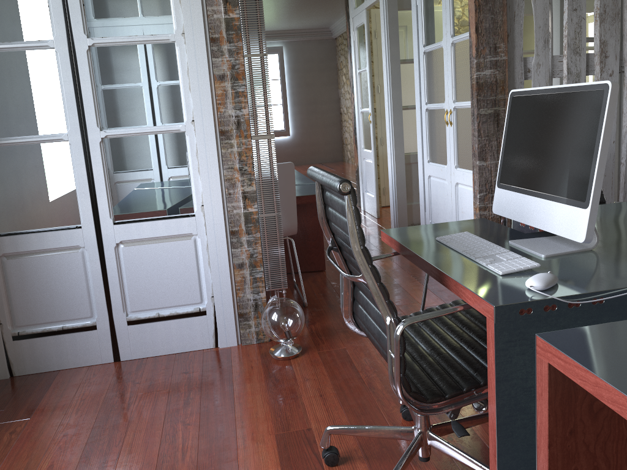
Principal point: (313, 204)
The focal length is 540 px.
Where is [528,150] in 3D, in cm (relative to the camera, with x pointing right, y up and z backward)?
(67, 17, -168)

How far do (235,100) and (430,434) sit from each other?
5.73 feet

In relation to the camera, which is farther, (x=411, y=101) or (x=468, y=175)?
(x=411, y=101)

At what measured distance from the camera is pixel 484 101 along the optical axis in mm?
2811

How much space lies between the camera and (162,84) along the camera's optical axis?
264 centimetres

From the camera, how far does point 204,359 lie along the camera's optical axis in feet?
9.02

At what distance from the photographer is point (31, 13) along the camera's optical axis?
249cm

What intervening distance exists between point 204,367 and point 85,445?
682mm

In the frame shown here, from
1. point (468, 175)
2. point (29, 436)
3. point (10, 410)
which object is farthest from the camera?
point (468, 175)

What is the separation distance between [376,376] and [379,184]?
421 centimetres

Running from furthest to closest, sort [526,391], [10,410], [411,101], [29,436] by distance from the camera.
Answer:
1. [411,101]
2. [10,410]
3. [29,436]
4. [526,391]

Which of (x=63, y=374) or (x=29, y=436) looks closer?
(x=29, y=436)

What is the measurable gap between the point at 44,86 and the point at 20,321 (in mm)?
1162

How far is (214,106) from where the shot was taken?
2.69 m

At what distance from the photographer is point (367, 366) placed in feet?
8.34

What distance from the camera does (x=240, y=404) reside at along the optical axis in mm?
2292

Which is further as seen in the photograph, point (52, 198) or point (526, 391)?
point (52, 198)

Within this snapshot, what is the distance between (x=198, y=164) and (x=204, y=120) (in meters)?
0.22

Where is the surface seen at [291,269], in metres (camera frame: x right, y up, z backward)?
(-0.15, -0.46, -3.82)

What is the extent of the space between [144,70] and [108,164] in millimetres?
495

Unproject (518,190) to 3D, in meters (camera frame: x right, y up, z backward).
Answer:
(0.65, 0.04, -1.72)

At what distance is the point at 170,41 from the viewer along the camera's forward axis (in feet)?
8.57

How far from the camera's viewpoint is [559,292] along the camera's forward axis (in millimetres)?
1279
